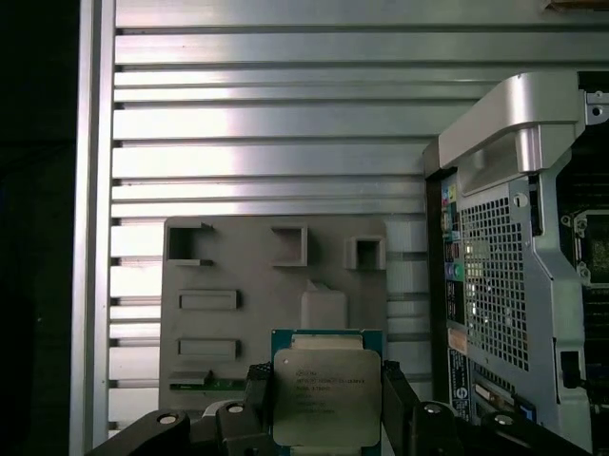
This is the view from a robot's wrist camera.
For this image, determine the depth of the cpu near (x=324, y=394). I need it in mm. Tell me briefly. The camera is 148mm from the cpu near (x=324, y=394).
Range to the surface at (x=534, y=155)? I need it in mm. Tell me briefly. Looks like 218mm.
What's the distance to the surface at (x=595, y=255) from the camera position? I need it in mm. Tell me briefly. 355mm.
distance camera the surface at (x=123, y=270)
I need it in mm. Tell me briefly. Roughly 375mm from the viewpoint.
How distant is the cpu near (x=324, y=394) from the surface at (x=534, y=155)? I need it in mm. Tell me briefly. Looks like 181mm.
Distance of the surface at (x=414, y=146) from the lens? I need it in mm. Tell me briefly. Estimated at 386mm.
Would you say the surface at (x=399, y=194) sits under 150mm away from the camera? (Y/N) N
